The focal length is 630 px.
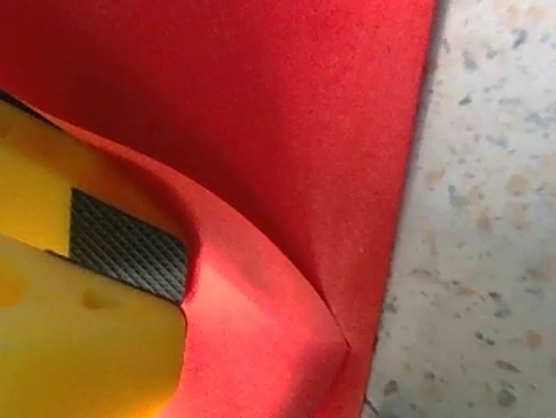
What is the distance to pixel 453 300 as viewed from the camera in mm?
79

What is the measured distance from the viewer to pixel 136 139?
10.9cm

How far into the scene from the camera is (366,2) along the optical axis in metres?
0.08

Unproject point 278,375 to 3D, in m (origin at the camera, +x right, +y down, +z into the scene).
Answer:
(0.000, 0.027, 0.100)

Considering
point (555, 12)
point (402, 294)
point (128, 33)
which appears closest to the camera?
point (555, 12)

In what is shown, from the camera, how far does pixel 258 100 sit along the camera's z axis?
0.299 feet

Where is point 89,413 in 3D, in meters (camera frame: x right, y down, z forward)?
(-0.023, 0.025, 0.078)

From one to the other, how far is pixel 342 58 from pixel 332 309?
0.04 m

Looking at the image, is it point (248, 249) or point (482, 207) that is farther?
point (248, 249)

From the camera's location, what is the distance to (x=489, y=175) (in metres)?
0.07

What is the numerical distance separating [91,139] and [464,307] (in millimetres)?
72

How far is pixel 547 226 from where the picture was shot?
2.72 inches

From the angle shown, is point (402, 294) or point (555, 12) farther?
point (402, 294)

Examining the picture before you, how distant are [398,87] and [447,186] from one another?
0.01 m

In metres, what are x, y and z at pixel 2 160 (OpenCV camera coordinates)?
(-0.043, -0.008, 0.100)

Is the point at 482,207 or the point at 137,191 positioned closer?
the point at 482,207

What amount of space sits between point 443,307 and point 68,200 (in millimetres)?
61

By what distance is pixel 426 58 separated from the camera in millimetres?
74

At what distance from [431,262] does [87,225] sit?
0.186ft

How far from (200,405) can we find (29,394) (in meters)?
0.05

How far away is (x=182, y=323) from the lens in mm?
88

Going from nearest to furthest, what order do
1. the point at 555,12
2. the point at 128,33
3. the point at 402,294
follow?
the point at 555,12, the point at 402,294, the point at 128,33

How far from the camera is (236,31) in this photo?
9.1 centimetres
